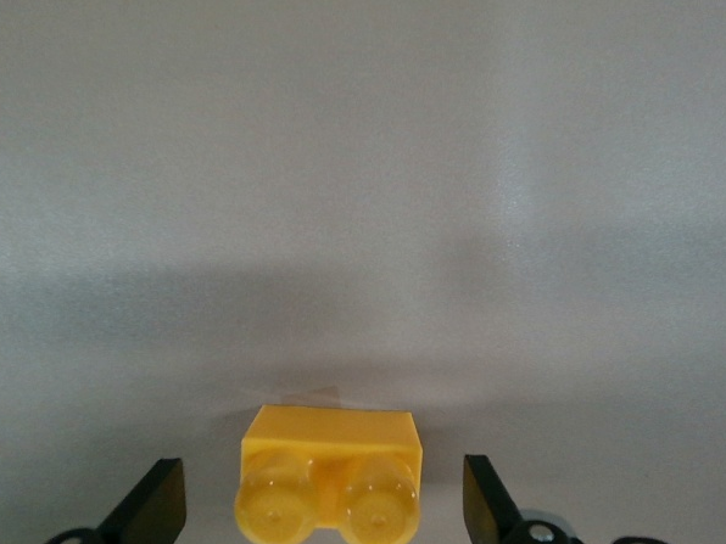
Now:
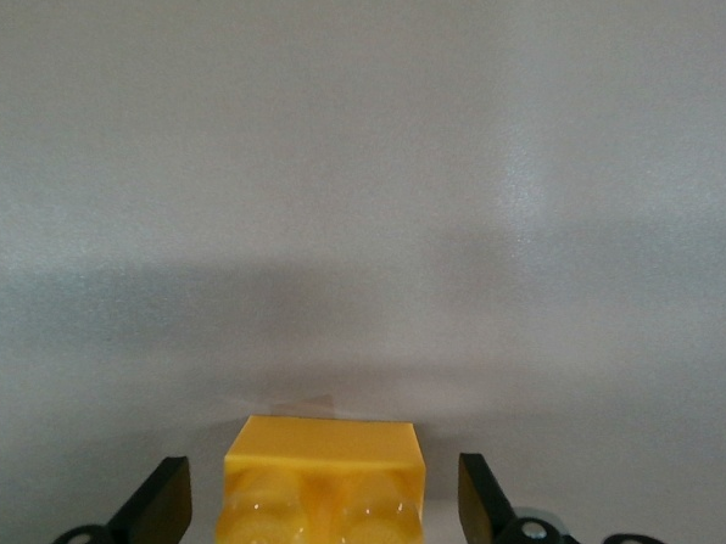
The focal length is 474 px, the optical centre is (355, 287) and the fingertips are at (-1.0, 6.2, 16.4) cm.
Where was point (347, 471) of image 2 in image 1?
[352, 453]
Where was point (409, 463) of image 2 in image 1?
[408, 446]
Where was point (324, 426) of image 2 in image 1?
[331, 414]
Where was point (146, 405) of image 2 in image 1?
[168, 396]
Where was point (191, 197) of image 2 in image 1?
[209, 205]
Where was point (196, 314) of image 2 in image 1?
[214, 312]
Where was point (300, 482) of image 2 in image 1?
[309, 462]
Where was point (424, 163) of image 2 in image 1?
[422, 174]
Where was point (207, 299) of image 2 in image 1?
[223, 299]
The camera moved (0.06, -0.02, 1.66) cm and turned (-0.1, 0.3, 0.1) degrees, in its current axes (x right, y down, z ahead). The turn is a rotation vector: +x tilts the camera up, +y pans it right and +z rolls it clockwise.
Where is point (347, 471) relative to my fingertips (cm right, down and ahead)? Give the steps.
Same point in image 1: (352, 453)
Lens distortion: small
Without the rotation = (352, 453) rotated by (0.1, -0.3, -0.1) degrees = (350, 452)
Shift in y = 452 - 471 = -19 px
Pixels from centre = 452 - 287 = 165 px
Depth = (focal length * move down - pixels from centre * move ahead) / shift = (474 * (-0.02) - 165 * 1.66) / (-19) = (-9.48 - 273.9) / (-19) = -283.38 / (-19) = 14.9 cm
Right of the camera = (x - centre x) * depth / focal length = (347 - 355) * 14.9 / 474 = -0.3 cm
Down from the camera = (y - centre y) * depth / focal length = (471 - 287) * 14.9 / 474 = 5.8 cm
From the fingertips = (right, down, depth) - fingertips = (-0.3, 5.8, 14.9) - (-1.0, 6.2, 16.4) = (0.7, -0.4, -1.5) cm
Between the fingers? yes
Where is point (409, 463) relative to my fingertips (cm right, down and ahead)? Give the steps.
Same point in image 1: (408, 446)
Lens distortion: small
Without the rotation = (408, 446) rotated by (0.1, -0.3, -0.1) degrees = (406, 445)
Shift in y = 445 - 463 = -18 px
Pixels from centre = 445 - 287 = 158 px
Depth = (focal length * move down - pixels from centre * move ahead) / shift = (474 * (-0.02) - 158 * 1.66) / (-18) = (-9.48 - 262.28) / (-18) = -271.76 / (-18) = 15.1 cm
Right of the camera = (x - centre x) * depth / focal length = (409 - 355) * 15.1 / 474 = 1.7 cm
Down from the camera = (y - centre y) * depth / focal length = (463 - 287) * 15.1 / 474 = 5.6 cm
From the fingertips = (right, down, depth) - fingertips = (1.7, 5.6, 15.1) - (-1.0, 6.2, 16.4) = (2.7, -0.6, -1.3) cm
Between the fingers? maybe
